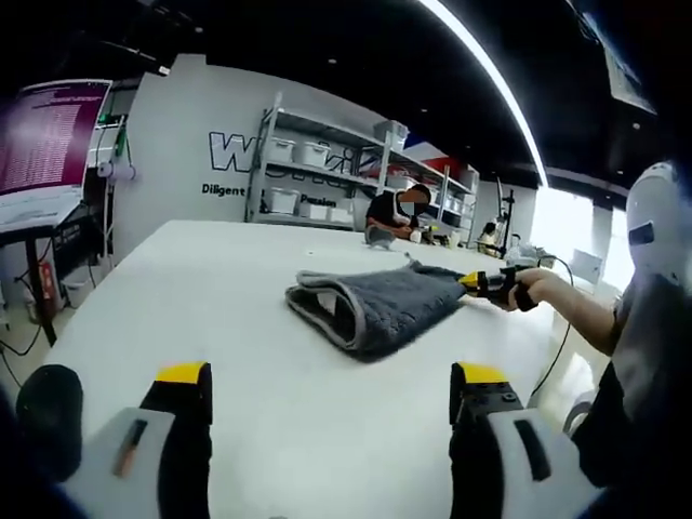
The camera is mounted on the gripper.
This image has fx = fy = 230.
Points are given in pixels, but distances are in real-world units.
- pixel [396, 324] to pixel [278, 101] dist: 232 cm
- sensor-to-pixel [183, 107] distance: 164 cm
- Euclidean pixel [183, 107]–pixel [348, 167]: 241 cm
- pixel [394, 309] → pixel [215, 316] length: 22 cm
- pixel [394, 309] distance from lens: 26 cm
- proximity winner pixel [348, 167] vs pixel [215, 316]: pixel [215, 316]
